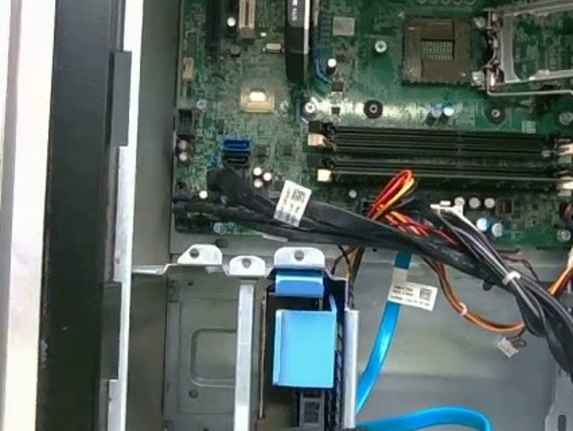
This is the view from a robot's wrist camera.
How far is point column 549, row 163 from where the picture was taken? 0.319 m
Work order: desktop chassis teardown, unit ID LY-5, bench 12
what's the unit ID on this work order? LY-5
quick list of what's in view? Green circuit board, empty CPU socket, black memory slots, cable bundles, blue flat cables, blue plastic piece, metal case
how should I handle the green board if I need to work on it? Ground yourself first and hold it by the edges, keeping clear of the exposed socket contacts.
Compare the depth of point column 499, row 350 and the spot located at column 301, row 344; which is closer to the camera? the spot located at column 301, row 344
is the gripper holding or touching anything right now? No, nothing visible
